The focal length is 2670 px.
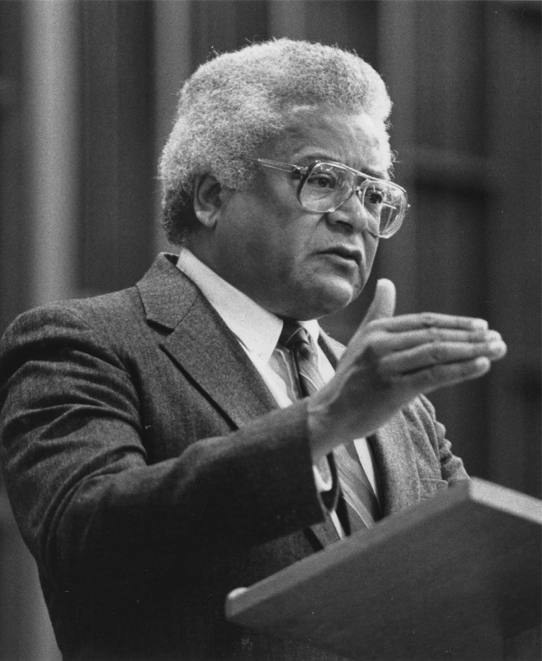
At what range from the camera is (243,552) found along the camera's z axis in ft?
15.9

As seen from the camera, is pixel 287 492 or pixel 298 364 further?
pixel 298 364

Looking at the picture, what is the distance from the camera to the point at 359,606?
388 centimetres

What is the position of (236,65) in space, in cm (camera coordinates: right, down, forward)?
(-8, -64, 641)

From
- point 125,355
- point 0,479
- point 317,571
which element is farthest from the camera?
point 0,479

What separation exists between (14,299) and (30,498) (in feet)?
24.4

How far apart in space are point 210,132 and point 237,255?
16.9 inches

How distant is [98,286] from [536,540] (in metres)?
8.80

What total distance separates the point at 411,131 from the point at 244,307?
1001 cm

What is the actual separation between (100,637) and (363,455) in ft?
3.33

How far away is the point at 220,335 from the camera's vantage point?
5559 millimetres

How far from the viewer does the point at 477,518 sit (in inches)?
138

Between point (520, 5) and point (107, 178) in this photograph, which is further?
point (520, 5)

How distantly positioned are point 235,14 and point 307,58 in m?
7.62

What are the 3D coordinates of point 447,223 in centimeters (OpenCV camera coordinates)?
(109, -66, 1645)

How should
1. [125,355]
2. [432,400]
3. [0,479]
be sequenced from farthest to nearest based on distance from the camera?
[432,400] → [0,479] → [125,355]

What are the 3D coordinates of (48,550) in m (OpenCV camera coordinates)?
(-0.37, 0.37, 4.49)

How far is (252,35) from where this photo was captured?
1395 cm

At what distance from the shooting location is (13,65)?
12.2 m

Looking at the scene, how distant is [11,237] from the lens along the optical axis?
12.2 metres

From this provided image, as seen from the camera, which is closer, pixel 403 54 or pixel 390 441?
pixel 390 441

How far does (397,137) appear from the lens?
15.7 metres

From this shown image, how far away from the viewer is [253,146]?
20.3 feet
